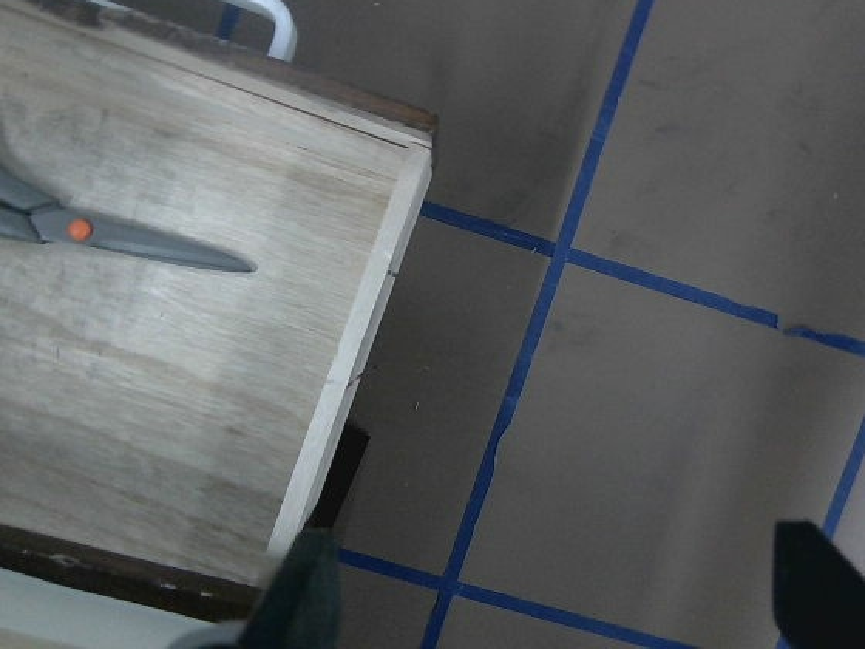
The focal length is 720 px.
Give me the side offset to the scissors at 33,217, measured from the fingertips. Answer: Left 23.2 cm
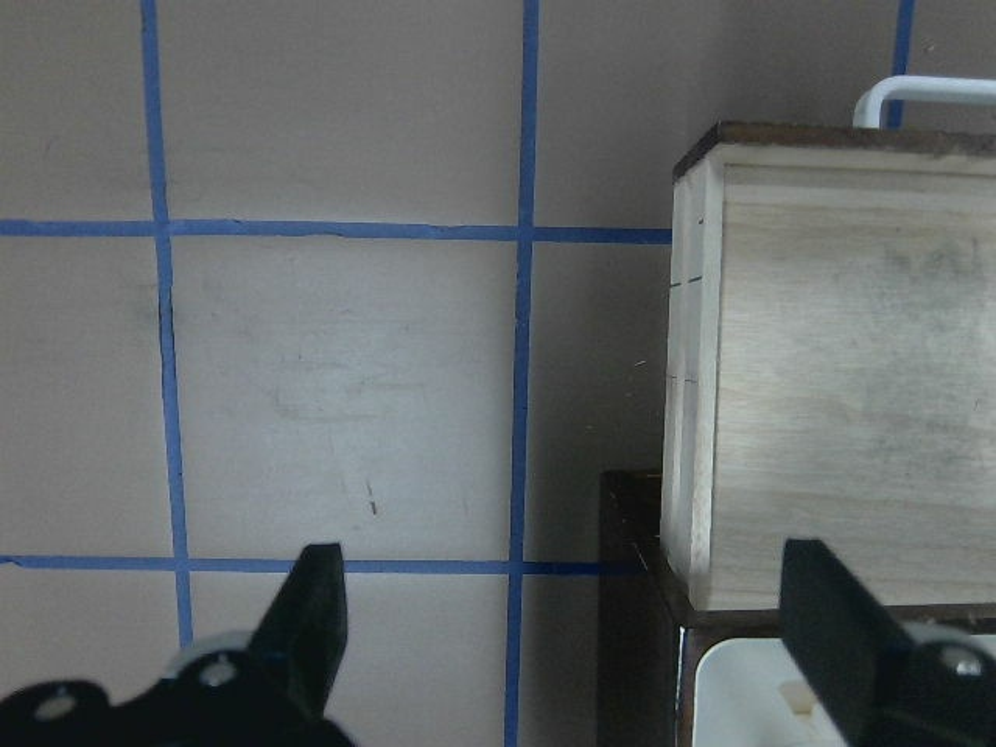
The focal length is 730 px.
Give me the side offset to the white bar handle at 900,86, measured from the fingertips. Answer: Right 16.8 cm
